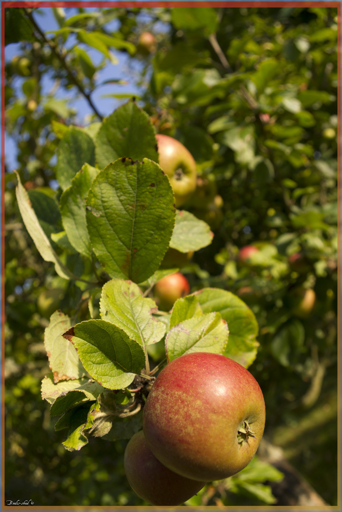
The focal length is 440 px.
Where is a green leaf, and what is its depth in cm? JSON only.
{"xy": [130, 217], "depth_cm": 28.5}
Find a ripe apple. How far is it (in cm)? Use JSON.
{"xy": [204, 417], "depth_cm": 23.1}
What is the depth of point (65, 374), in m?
0.276
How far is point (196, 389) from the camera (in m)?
0.236
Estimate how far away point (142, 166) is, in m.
0.274
